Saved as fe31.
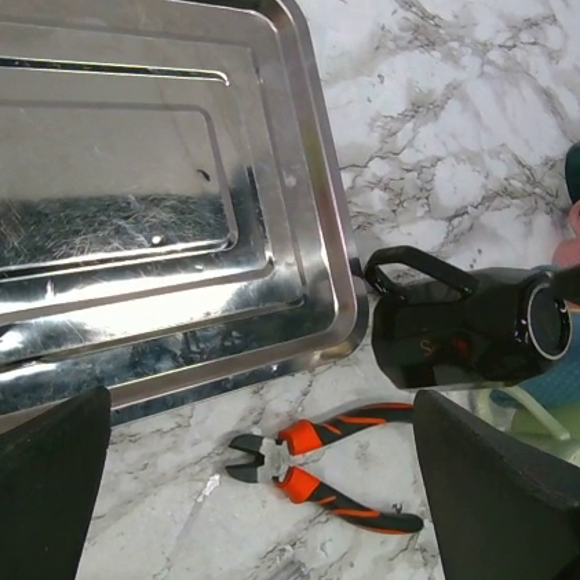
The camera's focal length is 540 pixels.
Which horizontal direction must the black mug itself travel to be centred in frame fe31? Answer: Left
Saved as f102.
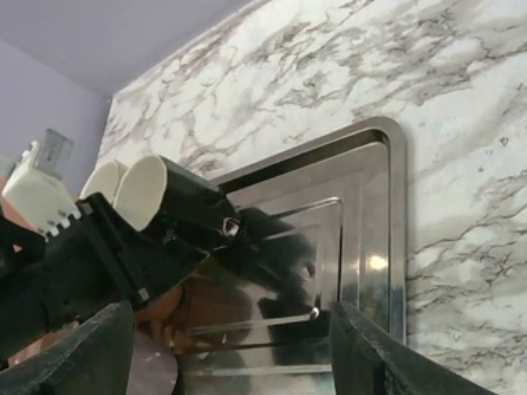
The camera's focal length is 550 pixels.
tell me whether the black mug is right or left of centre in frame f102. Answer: Left
